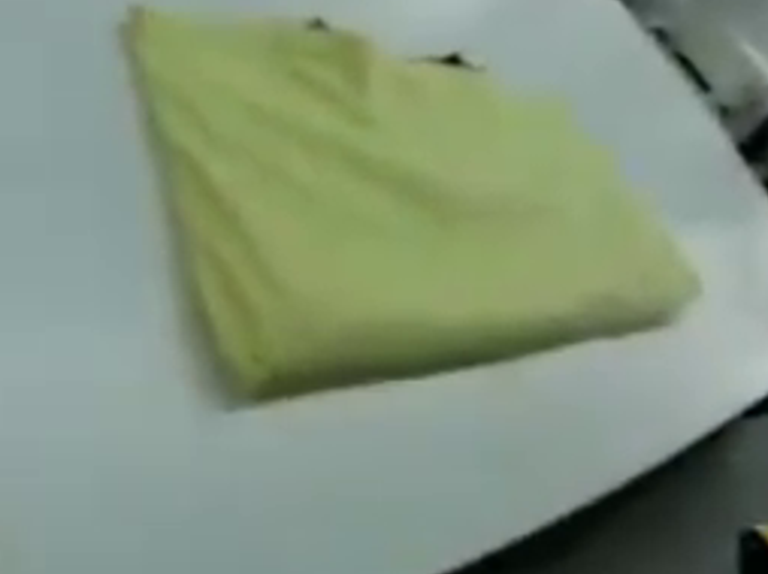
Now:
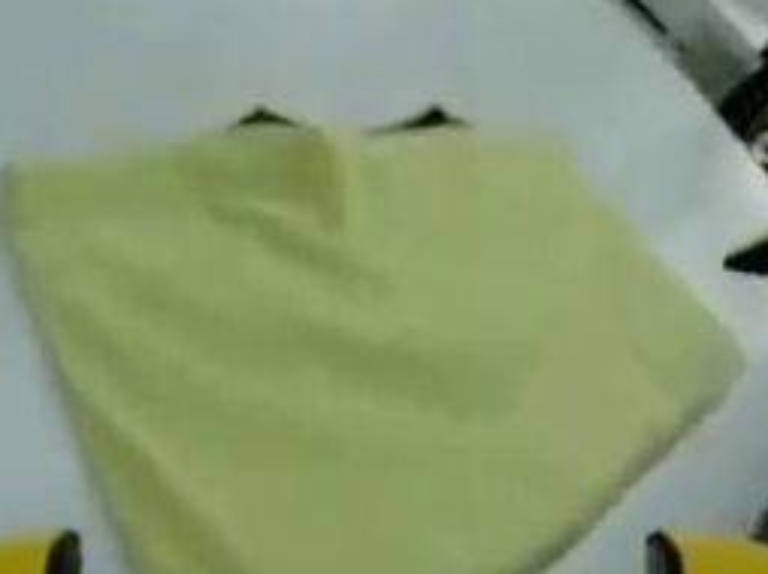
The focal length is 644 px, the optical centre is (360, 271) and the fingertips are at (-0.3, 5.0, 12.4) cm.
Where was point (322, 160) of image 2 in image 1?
[359, 56]
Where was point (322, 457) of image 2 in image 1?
[338, 216]
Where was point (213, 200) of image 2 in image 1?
[280, 60]
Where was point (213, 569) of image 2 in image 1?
[249, 256]
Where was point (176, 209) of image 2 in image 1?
[254, 59]
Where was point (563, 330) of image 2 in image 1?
[539, 209]
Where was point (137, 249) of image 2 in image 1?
[225, 73]
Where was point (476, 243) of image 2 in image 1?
[475, 138]
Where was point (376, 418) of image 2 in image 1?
[382, 208]
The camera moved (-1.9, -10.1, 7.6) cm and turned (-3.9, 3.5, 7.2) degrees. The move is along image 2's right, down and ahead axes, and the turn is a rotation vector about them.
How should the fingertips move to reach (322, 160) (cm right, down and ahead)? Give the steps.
Same point in image 1: (359, 56)
Lens distortion: small
Corrected for the turn = (359, 56) rotated by (3.9, -3.5, -7.2) degrees = (289, 10)
Disparity in y = 10 - 160 = -150 px
Pixels from centre = 10 - 271 = -261 px
Depth = (focal length * move down - pixels from centre * move ahead) / disparity = (644 * (-10.1) - (-261) * 7.6) / (-150) = (-6504.4 - (-1983.6)) / (-150) = -4520.8 / (-150) = 30.1 cm
Right of the camera = (x - centre x) * depth / focal length = (322 - 360) * 30.1 / 644 = -1.8 cm
Down from the camera = (y - centre y) * depth / focal length = (160 - 271) * 30.1 / 644 = -5.2 cm
From the fingertips = (right, down, depth) - fingertips = (-1.8, -5.2, 30.1) - (-0.3, 5.0, 12.4) = (-1.5, -10.2, 17.7) cm
If I closed now, would that point be between the fingertips? no
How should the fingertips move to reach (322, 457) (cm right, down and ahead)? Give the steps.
Same point in image 1: (338, 216)
Lens distortion: small
Corrected for the turn = (338, 216) rotated by (3.9, -3.5, -7.2) degrees = (289, 177)
Disparity in y = 177 - 457 = -280 px
Pixels from centre = 177 - 271 = -94 px
Depth = (focal length * move down - pixels from centre * move ahead) / disparity = (644 * (-10.1) - (-94) * 7.6) / (-280) = (-6504.4 - (-714.4)) / (-280) = -5790 / (-280) = 20.7 cm
Right of the camera ~ -1.3 cm
Down from the camera ~ 6.2 cm
From the fingertips = (right, down, depth) - fingertips = (-1.3, 6.2, 20.7) - (-0.3, 5.0, 12.4) = (-1.0, 1.2, 8.3) cm
If I closed now, would that point be between the fingertips? no
